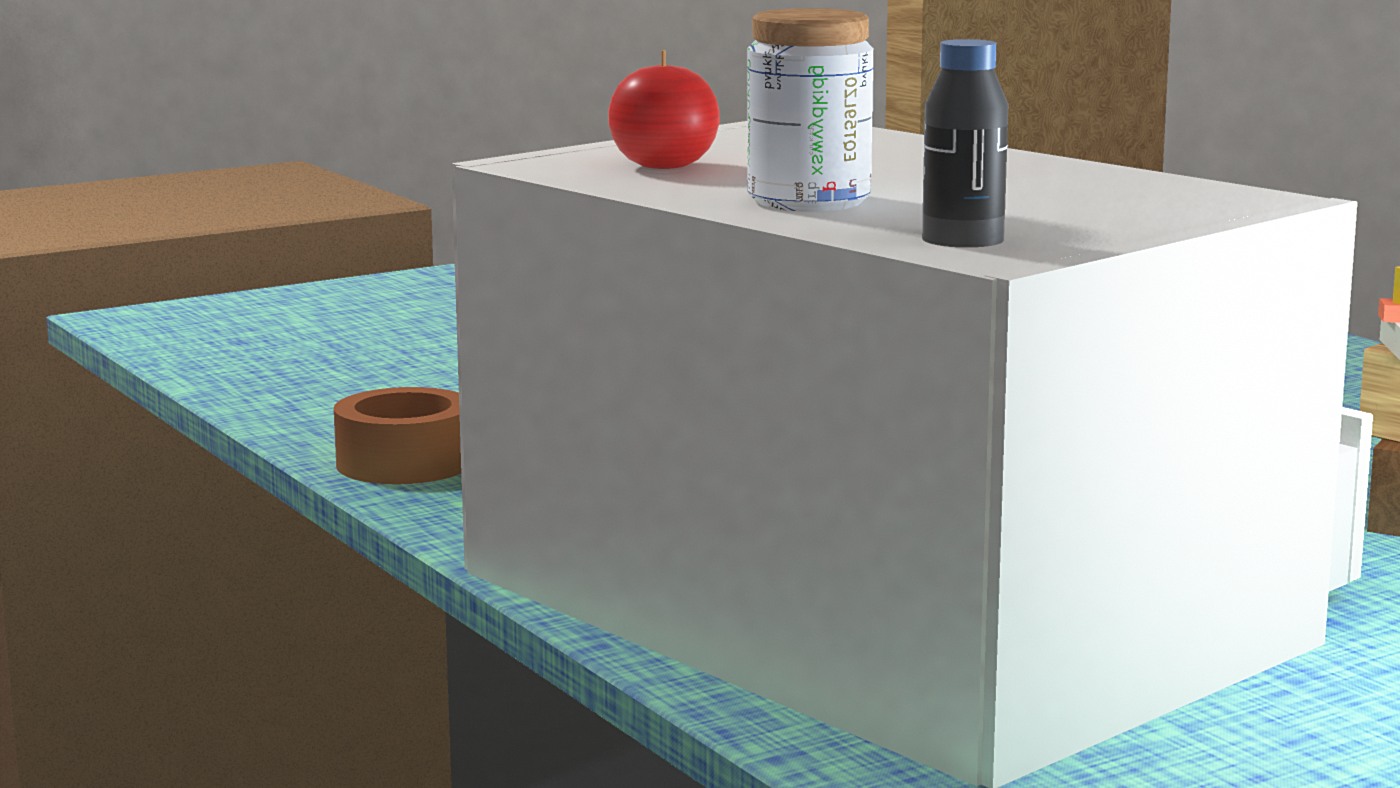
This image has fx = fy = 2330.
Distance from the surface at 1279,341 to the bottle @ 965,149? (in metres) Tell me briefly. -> Roughly 0.25 metres in a straight line.
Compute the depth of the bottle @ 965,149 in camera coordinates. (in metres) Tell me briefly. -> The camera is 1.25 metres from the bottle @ 965,149.
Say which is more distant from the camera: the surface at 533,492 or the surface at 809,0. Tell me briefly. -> Farther: the surface at 809,0
